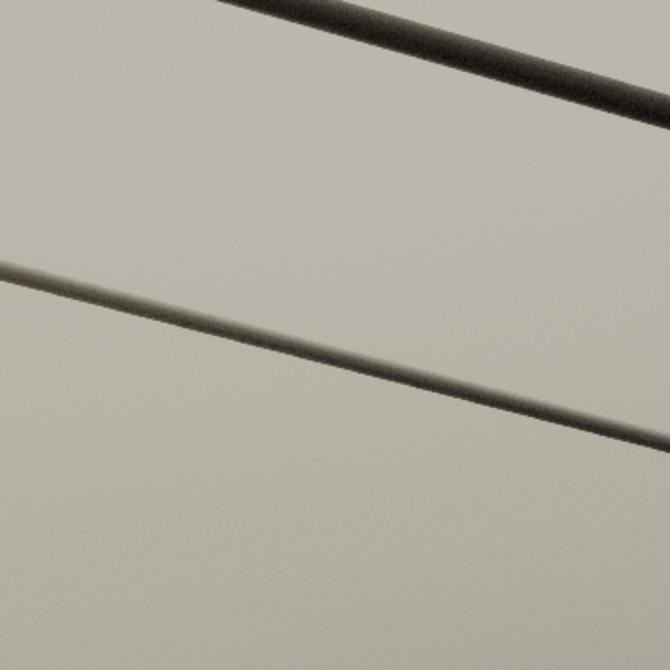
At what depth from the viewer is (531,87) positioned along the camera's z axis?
111 cm

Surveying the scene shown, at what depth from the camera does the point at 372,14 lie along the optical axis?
1118 millimetres

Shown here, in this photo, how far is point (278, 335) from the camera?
2302 millimetres

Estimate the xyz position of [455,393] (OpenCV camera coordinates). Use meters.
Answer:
(0.47, 0.22, 2.23)

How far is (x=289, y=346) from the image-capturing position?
89.9 inches

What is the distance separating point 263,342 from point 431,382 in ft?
2.11

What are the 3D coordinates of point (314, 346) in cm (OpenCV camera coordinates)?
(-6, 4, 227)

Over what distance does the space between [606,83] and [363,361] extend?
1.36 m

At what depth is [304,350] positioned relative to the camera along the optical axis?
228 centimetres

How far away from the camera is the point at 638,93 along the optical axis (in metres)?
1.07
